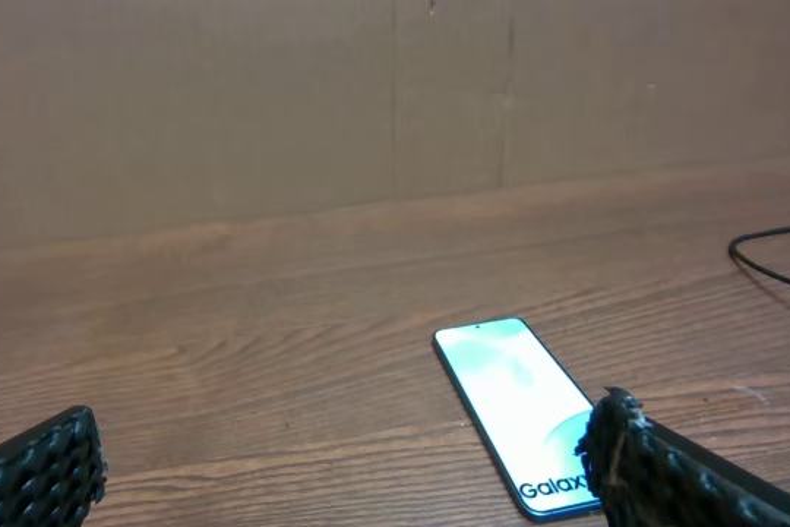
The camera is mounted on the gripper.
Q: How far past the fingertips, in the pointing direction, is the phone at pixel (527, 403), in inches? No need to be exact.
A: 6 in
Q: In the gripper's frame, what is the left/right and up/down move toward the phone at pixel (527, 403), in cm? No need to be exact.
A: 13 cm to the right, 14 cm down
